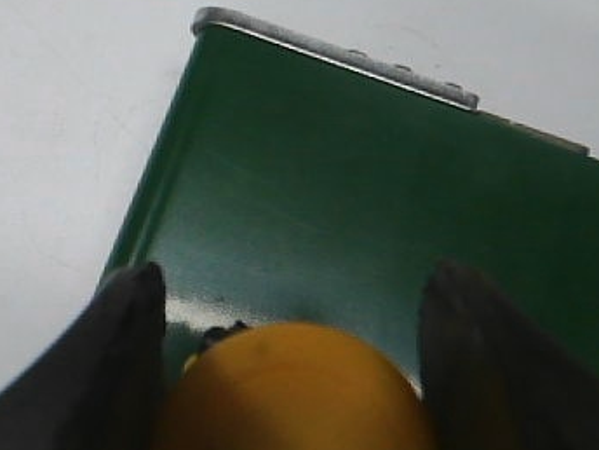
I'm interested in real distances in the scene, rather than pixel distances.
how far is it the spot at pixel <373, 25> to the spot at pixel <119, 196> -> Approximately 109 mm.
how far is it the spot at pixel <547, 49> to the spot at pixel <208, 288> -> Approximately 167 mm.
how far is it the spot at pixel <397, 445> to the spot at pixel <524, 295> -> Approximately 123 mm.
